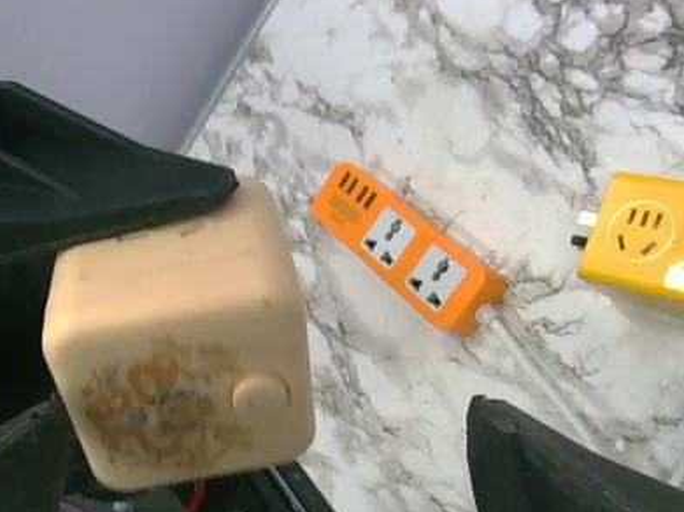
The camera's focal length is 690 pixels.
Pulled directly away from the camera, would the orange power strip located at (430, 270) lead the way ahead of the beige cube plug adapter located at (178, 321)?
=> yes
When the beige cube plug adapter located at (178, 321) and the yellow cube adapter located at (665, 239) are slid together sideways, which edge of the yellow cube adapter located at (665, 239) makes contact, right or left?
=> left
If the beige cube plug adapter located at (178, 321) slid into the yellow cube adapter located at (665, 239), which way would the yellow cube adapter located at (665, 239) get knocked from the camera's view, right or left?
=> right
